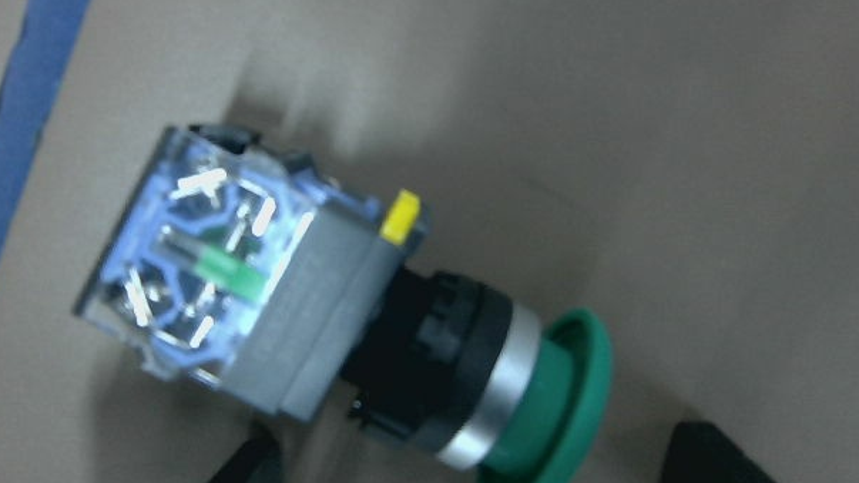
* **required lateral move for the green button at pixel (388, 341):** Left.
